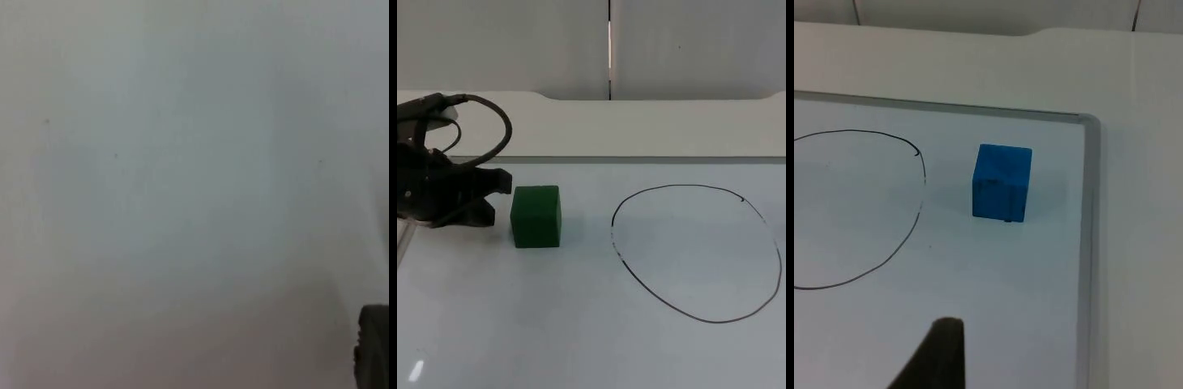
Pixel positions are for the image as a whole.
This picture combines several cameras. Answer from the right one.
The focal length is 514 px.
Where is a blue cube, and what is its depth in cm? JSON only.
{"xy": [1002, 182], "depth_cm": 45.2}
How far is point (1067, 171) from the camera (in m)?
0.53
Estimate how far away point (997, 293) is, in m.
0.44
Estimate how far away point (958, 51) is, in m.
0.69
